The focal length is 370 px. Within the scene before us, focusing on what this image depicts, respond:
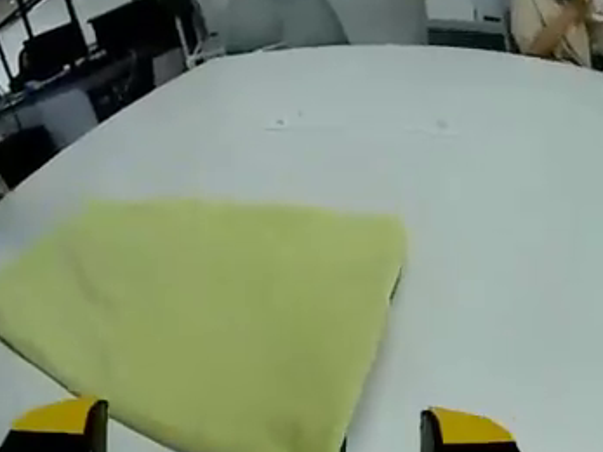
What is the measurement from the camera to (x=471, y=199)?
321mm

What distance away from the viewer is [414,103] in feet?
1.735

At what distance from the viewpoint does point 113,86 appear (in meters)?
1.940

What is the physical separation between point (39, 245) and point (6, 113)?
2.654 m

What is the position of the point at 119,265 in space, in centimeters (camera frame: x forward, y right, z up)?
(30.5, -16.6, -3.5)

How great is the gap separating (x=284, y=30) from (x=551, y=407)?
6.943 feet

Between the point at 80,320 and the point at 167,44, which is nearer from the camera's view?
the point at 80,320

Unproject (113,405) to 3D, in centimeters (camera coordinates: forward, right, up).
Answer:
(19.3, -11.9, -11.7)

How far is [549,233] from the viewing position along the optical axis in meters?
0.269

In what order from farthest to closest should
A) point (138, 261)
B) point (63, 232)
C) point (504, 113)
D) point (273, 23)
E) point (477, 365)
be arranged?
point (273, 23), point (504, 113), point (63, 232), point (138, 261), point (477, 365)

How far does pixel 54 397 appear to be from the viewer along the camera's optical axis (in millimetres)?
198

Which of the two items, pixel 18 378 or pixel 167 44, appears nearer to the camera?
pixel 18 378

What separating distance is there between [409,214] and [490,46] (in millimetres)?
2002

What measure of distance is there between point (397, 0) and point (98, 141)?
2326 millimetres

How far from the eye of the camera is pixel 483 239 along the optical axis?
10.93 inches

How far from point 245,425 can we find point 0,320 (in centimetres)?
26.9

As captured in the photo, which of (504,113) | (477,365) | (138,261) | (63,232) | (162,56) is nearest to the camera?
(477,365)

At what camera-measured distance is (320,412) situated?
0.184 metres

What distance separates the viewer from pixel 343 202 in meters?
0.339

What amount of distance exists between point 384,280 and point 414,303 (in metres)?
0.026

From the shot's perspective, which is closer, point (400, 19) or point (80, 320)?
point (80, 320)

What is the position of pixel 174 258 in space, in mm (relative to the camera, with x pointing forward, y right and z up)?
(302, -109, -28)

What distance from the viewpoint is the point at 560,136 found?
41.0 centimetres
